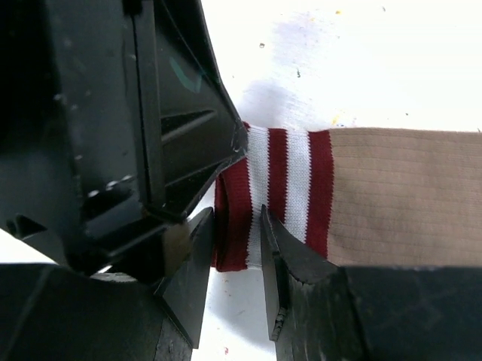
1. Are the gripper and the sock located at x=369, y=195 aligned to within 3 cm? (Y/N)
N.
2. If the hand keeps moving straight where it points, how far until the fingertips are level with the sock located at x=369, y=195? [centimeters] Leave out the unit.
0.7
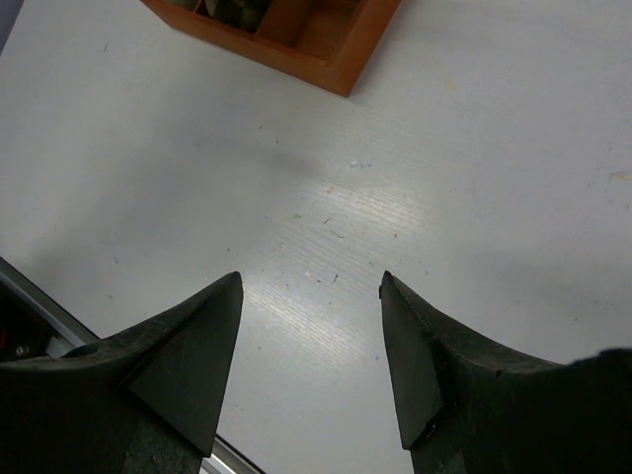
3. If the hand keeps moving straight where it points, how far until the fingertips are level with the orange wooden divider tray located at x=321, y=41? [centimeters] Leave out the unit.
30.6
